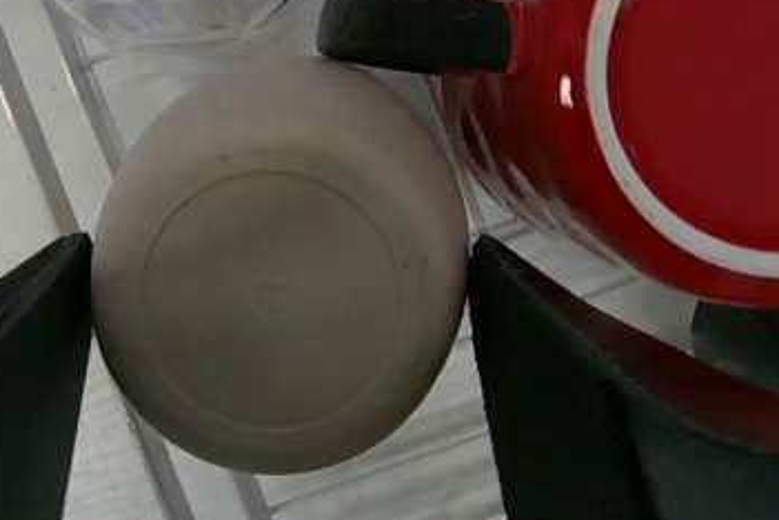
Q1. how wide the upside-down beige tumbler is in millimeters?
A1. 56 millimetres.

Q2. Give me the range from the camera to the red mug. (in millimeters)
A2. 142 millimetres.

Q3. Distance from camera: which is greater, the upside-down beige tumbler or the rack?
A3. The rack.

